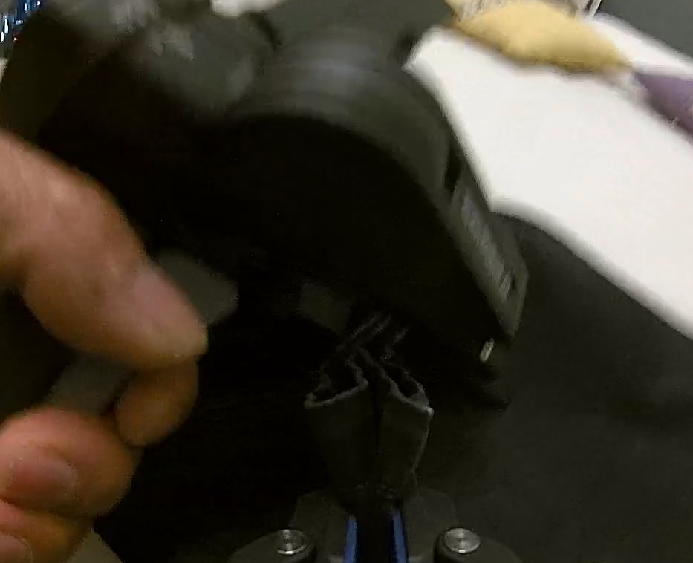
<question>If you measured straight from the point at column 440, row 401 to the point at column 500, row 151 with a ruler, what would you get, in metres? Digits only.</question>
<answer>0.356</answer>
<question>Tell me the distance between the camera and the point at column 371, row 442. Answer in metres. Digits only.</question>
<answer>0.088</answer>
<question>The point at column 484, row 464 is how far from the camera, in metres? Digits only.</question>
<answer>0.168</answer>
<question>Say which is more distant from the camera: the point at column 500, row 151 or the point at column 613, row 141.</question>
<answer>point at column 613, row 141</answer>
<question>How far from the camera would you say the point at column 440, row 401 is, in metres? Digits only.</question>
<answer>0.187</answer>
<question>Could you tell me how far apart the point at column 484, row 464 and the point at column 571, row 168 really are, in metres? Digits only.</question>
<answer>0.403</answer>
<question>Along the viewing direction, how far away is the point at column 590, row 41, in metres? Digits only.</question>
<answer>0.826</answer>
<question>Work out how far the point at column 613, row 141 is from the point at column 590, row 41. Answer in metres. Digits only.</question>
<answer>0.451</answer>
